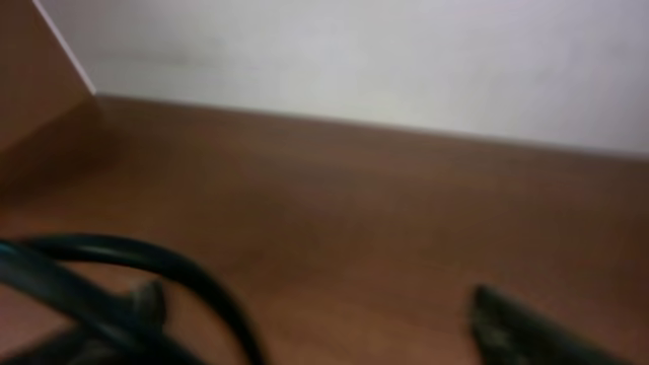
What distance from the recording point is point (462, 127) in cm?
65.7

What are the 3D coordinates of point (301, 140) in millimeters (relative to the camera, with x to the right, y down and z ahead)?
(-44, -89, 724)

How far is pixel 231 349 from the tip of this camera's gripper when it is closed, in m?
0.385

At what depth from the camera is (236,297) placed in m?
0.466

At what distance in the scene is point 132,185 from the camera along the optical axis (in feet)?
2.220

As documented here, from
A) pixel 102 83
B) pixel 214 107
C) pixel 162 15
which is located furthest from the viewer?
pixel 102 83

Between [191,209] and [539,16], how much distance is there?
2.147ft

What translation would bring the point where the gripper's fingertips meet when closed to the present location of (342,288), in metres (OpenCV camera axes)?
(0.028, 0.115, 0.364)

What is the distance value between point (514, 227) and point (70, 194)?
83.7cm

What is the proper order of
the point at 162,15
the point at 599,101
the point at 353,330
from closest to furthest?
the point at 353,330
the point at 599,101
the point at 162,15

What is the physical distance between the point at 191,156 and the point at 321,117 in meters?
0.307

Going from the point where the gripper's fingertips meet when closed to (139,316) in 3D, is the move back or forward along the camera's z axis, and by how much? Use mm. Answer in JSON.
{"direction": "back", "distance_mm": 21}

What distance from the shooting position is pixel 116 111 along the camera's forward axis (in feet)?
3.047

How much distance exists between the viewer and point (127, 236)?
0.574 m

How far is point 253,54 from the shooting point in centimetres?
71.9

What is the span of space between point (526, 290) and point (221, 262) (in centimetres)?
43.5

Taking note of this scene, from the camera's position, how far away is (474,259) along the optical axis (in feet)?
1.542

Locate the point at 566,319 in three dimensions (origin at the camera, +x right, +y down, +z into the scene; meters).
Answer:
(0.298, 0.169, 0.397)

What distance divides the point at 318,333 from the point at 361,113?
466 millimetres

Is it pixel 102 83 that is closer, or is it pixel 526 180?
pixel 526 180

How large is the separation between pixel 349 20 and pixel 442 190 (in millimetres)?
348

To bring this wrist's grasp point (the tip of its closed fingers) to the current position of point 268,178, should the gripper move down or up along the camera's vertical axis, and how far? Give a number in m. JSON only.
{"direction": "up", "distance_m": 0.039}

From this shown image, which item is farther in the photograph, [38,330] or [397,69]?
[397,69]

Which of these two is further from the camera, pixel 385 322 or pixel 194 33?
pixel 194 33

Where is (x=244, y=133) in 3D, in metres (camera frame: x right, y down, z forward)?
(-0.180, -0.112, 0.769)

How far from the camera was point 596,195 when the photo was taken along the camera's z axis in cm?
52.8

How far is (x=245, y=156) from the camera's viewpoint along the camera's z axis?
0.703 meters
